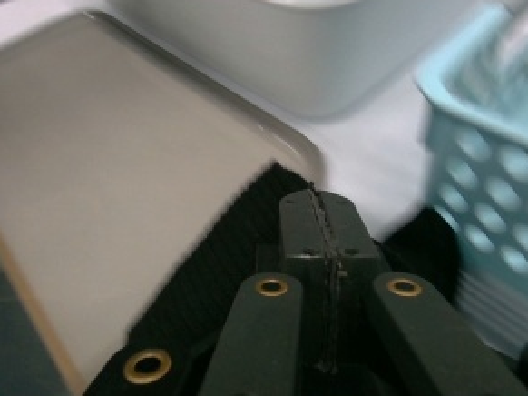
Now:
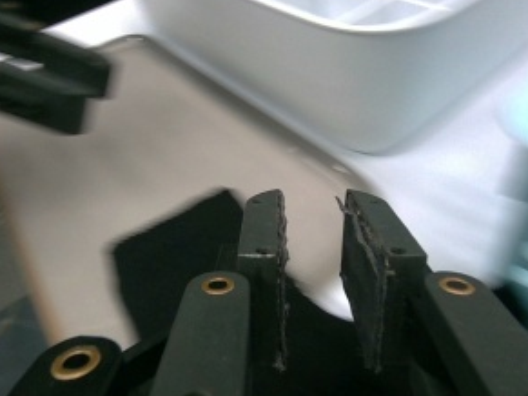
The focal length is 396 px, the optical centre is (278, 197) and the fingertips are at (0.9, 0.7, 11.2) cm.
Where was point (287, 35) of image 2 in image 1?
[234, 9]
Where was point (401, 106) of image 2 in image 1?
[340, 75]
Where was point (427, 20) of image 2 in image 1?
out of view
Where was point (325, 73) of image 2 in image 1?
[270, 45]
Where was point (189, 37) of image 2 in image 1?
[142, 12]
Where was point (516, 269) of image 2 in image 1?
[434, 206]
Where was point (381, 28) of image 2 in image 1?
[316, 3]
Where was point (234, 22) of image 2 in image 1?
out of view
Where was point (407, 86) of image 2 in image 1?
[343, 57]
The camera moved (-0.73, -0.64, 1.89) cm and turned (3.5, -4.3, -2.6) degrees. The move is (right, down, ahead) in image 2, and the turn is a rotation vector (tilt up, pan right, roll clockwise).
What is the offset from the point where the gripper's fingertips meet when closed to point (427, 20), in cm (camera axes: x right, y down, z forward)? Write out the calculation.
In image 1: out of view, so can't triangulate
Depth ≈ 16.4 cm
Right of the camera = (x - centre x) * depth / focal length = (427 - 278) * 16.4 / 396 = 6.2 cm
Down from the camera = (y - centre y) * depth / focal length = (20 - 197) * 16.4 / 396 = -7.3 cm
Offset = (right, down, depth) - fingertips = (6.2, -7.3, 16.4) - (0.9, 0.7, 11.2) = (5.3, -8.0, 5.2) cm
Would the fingertips close on that exact spot? no
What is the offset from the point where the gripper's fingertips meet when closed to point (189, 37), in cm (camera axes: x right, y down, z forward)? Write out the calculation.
In image 1: (142, 12)
Lens distortion: small
Without the rotation = (142, 12) rotated by (-3.5, 4.3, 2.6) degrees = (185, 39)
Shift in x = 185 - 189 = -4 px, too small to triangulate
Depth ≈ 30.5 cm
Right of the camera ≈ -6.9 cm
Down from the camera ≈ -12.5 cm
Offset = (right, down, depth) - fingertips = (-6.9, -12.5, 30.5) - (0.9, 0.7, 11.2) = (-7.8, -13.2, 19.3) cm
Would the fingertips close on that exact spot? no
